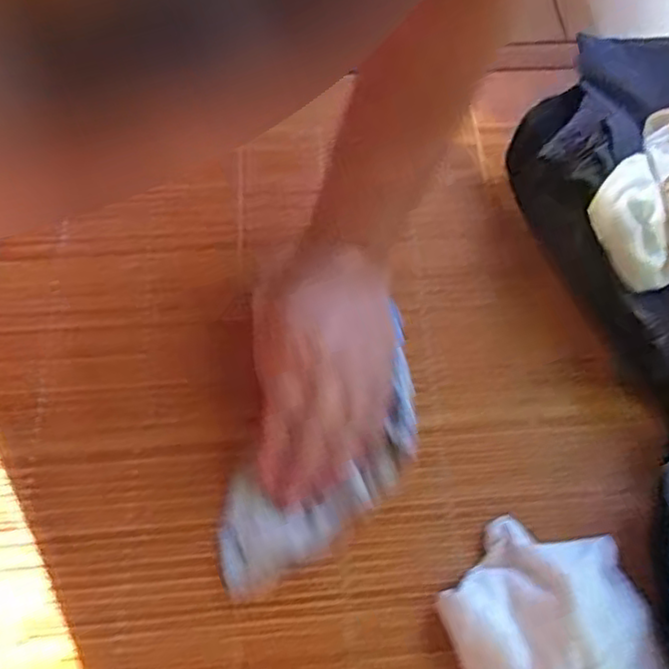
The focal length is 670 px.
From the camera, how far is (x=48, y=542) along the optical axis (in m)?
0.384

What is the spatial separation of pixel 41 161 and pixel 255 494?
0.284 meters

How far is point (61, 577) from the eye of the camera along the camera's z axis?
373 mm

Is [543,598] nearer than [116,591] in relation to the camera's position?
Yes

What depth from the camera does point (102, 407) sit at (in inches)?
16.78

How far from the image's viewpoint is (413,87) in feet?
1.174

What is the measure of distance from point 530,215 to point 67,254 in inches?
12.77

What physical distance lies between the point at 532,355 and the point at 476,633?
7.24 inches

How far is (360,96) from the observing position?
372 mm

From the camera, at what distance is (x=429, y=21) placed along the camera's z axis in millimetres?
338

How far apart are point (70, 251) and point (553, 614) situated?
0.386 m

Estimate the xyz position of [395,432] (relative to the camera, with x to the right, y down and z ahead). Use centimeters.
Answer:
(3.8, 5.9, 39.3)

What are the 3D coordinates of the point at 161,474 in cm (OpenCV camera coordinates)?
(-10.0, 8.3, 40.3)

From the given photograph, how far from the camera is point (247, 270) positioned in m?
0.470

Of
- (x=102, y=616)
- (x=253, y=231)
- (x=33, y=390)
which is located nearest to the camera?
(x=102, y=616)

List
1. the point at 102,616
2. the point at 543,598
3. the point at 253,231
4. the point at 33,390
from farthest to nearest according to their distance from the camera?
1. the point at 253,231
2. the point at 33,390
3. the point at 102,616
4. the point at 543,598

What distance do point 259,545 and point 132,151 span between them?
11.88 inches

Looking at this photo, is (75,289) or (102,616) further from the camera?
(75,289)

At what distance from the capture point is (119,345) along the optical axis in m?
0.450

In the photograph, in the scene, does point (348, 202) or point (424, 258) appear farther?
point (424, 258)

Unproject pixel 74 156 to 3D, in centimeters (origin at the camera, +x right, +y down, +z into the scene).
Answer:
(-18.0, -12.5, 50.2)

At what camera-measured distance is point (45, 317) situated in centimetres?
45.7

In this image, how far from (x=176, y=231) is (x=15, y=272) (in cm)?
10.7
